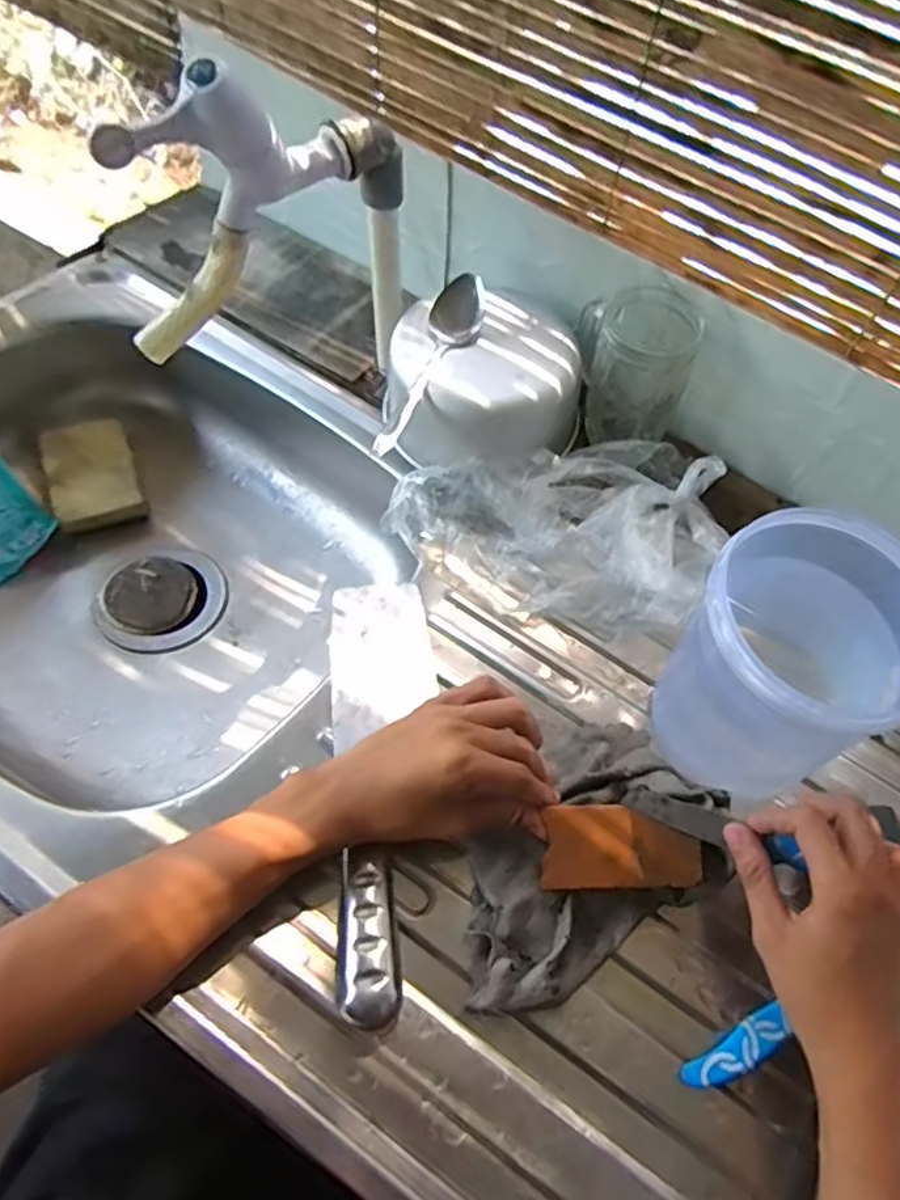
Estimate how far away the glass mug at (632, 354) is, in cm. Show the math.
Endpoints: (647, 284), (646, 440)
Real size ≈ 12.6 cm
Apparent size = √((647 − 646)² + (440 − 284)²) = 156 px
Focal length ≈ 730 px
Depth = focal length × real size / apparent size = 730 × 12.6 / 156 = 59.0 cm
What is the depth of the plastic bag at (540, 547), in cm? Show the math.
Endpoints: (402, 543), (726, 532)
Real size ≈ 25.4 cm
Apparent size = √((726 − 402)² + (543 − 532)²) = 324 px
Depth = focal length × real size / apparent size = 730 × 25.4 / 324 = 57.2 cm
